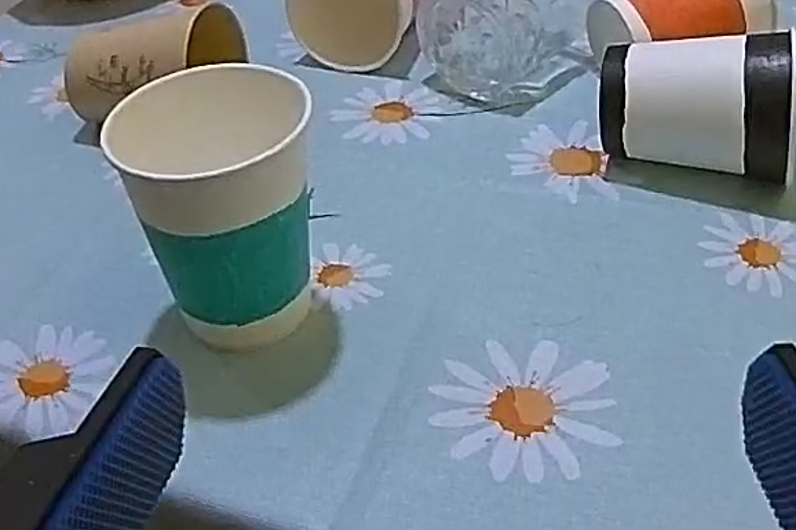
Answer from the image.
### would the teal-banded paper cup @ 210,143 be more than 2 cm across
yes

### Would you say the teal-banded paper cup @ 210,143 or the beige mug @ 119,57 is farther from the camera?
beige mug

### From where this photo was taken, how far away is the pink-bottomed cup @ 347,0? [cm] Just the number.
47.9

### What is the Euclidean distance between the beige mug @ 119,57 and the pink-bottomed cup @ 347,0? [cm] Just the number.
13.5

